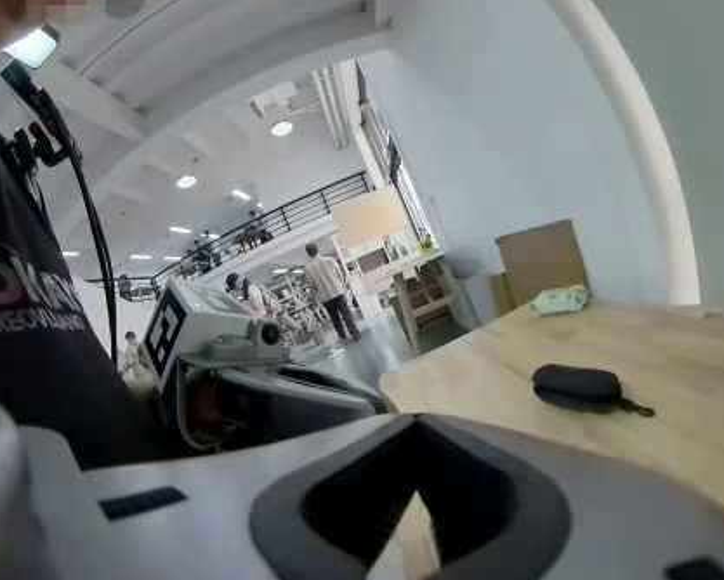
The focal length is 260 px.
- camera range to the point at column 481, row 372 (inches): 23.6
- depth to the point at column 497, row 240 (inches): 50.8
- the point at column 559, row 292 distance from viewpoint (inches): 25.6
